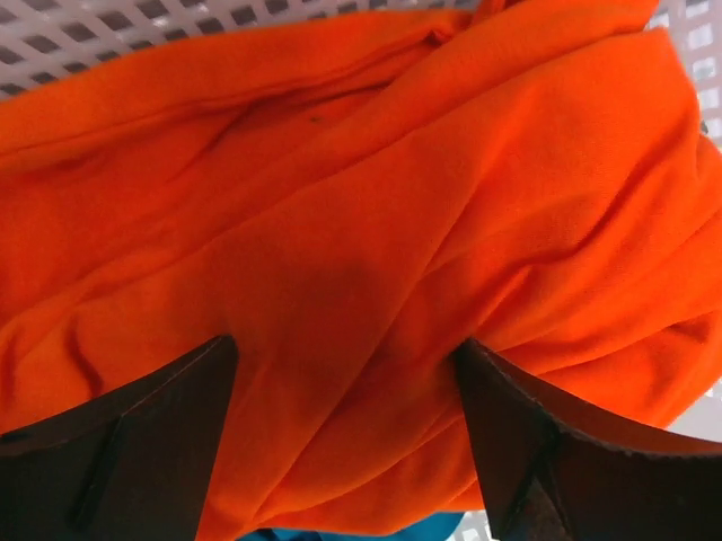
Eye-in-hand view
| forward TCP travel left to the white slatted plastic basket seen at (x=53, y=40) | 4.3 centimetres |
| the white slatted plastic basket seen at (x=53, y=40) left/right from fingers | left by 7.5 centimetres |
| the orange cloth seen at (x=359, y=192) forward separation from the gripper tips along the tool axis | 2.6 centimetres |
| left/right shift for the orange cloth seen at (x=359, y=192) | right by 0.6 centimetres |
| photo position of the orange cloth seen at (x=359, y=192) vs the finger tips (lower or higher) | higher |
